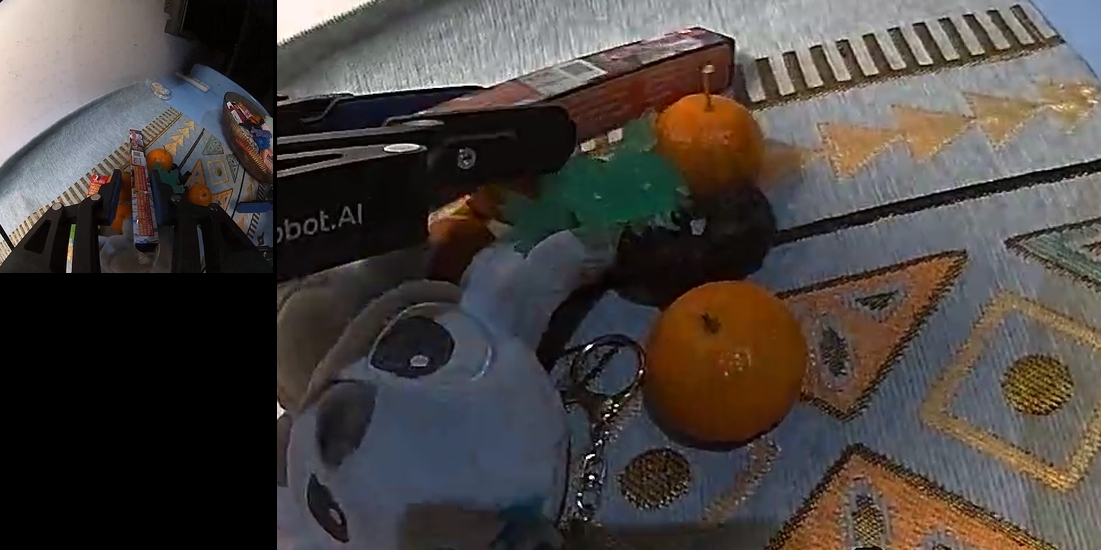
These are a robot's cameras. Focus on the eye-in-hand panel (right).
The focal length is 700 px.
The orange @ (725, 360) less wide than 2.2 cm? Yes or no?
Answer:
No
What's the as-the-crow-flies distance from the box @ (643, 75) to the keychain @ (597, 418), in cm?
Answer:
10.1 cm
